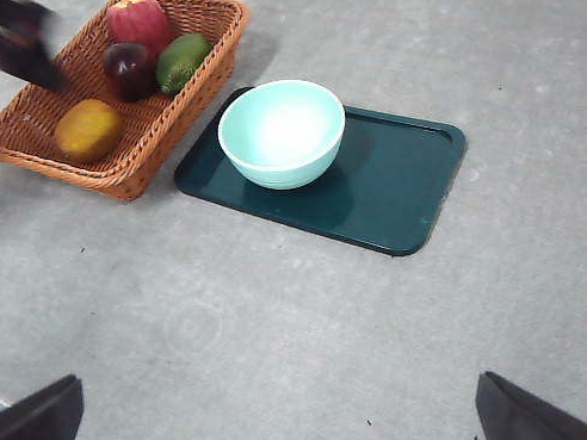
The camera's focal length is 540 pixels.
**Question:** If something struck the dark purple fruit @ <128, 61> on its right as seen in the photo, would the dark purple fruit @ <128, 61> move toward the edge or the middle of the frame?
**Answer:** the edge

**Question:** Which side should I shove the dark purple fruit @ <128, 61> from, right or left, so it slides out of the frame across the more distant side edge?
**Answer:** left

